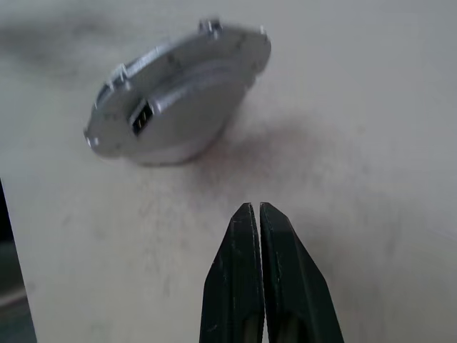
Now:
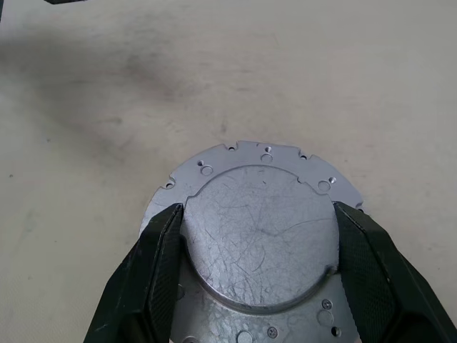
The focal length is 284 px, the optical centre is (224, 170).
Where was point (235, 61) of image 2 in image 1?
[144, 17]
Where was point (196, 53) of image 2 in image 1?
[116, 18]
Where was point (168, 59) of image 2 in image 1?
[96, 27]
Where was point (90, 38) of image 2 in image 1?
[36, 27]
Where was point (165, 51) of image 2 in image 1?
[94, 23]
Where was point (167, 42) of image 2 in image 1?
[94, 16]
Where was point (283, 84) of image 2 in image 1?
[177, 23]
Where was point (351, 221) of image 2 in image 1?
on the gripper
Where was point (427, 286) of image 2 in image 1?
on the gripper
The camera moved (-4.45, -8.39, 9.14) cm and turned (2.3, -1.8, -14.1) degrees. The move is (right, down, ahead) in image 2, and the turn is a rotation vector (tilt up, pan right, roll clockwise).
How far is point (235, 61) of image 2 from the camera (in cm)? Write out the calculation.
Same point in image 1: (144, 17)
Lens distortion: small
Without the rotation = (144, 17) rotated by (-2.3, 1.8, 14.1) degrees = (192, 19)
Disparity in x = 192 − 235 = -43 px
Pixels from centre = 192 − 224 = -32 px
Depth = (focal length × move right − pixels from centre × move ahead) / disparity = (284 × (-4.45) − (-32) × 9.14) / (-43) = (-1263.8 − (-292.48)) / (-43) = -971.32 / (-43) = 22.6 cm
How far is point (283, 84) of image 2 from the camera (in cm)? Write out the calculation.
Same point in image 1: (177, 23)
Lens distortion: small
Without the rotation = (177, 23) rotated by (-2.3, 1.8, 14.1) degrees = (222, 32)
Disparity in x = 222 − 283 = -61 px
Pixels from centre = 222 − 224 = -2 px
Depth = (focal length × move right − pixels from centre × move ahead) / disparity = (284 × (-4.45) − (-2) × 9.14) / (-61) = (-1263.8 − (-18.28)) / (-61) = -1245.52 / (-61) = 20.4 cm
